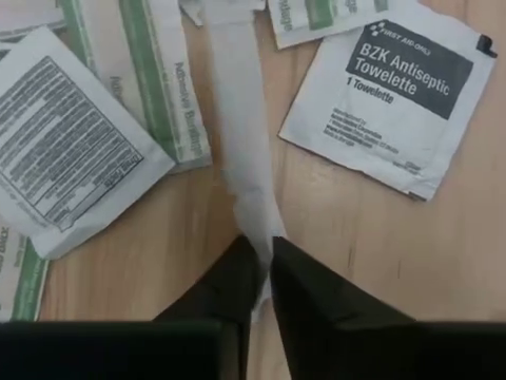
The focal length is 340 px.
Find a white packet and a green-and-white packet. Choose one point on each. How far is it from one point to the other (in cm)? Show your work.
White packet: at (380, 116), depth ≈ 10.0 cm
Green-and-white packet: at (127, 32), depth ≈ 9.4 cm
Difference across the image ≈ 7.6 cm
Depth difference = 10.0 - 9.4 = 0.6 cm
Distance = √(difference across the image² + depth difference²) = √(7.6² + 0.6²) = 7.6 cm
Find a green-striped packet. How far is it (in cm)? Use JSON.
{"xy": [0, 299], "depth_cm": 9.8}
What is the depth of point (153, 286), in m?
0.101
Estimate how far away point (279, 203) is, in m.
0.101
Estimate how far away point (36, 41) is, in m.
0.091
